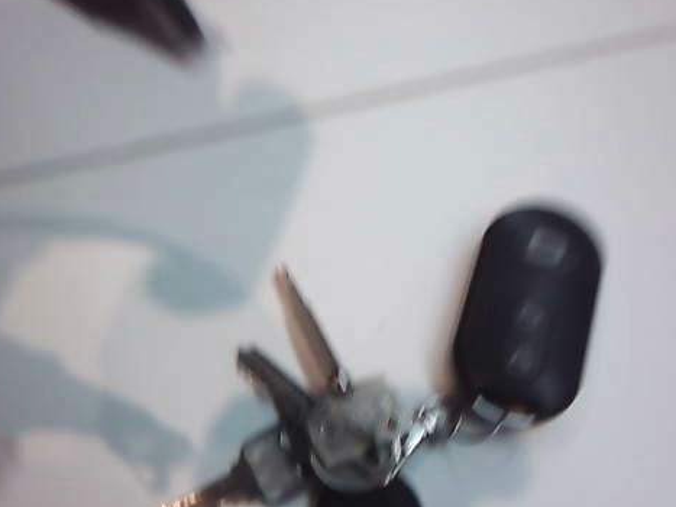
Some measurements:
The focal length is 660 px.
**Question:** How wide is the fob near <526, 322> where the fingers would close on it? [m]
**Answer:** 0.034 metres

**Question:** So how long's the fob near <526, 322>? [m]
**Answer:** 0.065 metres

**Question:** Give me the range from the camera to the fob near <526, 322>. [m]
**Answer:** 0.178 metres

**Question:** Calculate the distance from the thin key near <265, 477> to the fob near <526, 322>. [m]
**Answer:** 0.082 metres

